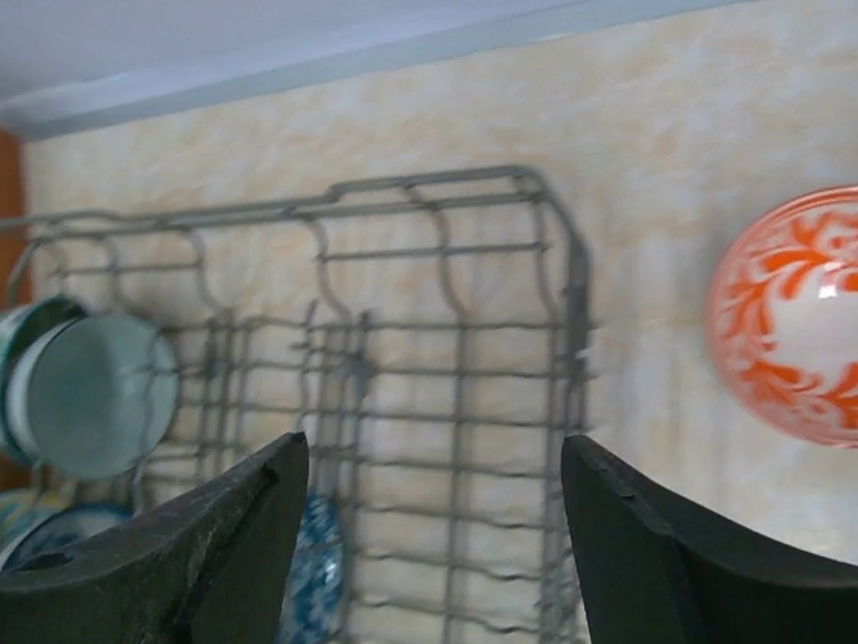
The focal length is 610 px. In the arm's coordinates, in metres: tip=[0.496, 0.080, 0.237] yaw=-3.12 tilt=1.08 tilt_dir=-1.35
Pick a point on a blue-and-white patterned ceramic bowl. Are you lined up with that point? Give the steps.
Blue-and-white patterned ceramic bowl: pixel (312, 600)
Where the gripper would land if lowered vertically: (568, 451)
Offset right in the picture ≈ -0.159 m
Offset up in the picture ≈ -0.092 m
Picture right, in the arm's axes = (cos(yaw), sin(yaw)) = (cos(-3.12), sin(-3.12)) = (-1.000, -0.022)
Picture up, in the arm's axes = (-sin(yaw), cos(yaw)) = (0.022, -1.000)
Move = offset right × picture right + offset up × picture up = -0.159 × (-1.000, -0.022) + (-0.092) × (0.022, -1.000) = (0.157, 0.095) m
New position = tip + move = (0.496, 0.080) + (0.157, 0.095) = (0.653, 0.175) m
Distance to move = √(0.157² + 0.095²) = 0.184 m
Lined up (within 0.02 m)? 0.184 ≥ 0.02, so no
